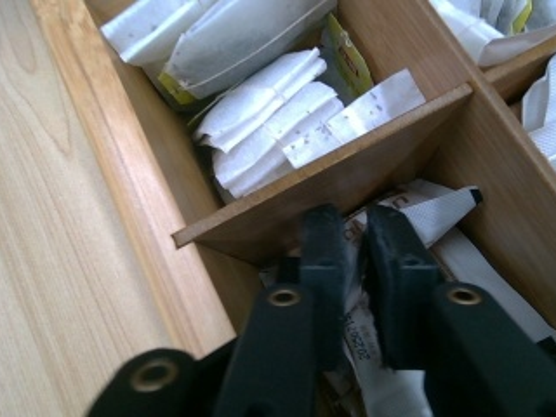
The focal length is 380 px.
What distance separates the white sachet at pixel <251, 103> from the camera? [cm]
Depth: 10.5 cm.

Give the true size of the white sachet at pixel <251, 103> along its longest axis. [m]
Approximately 0.040 m.

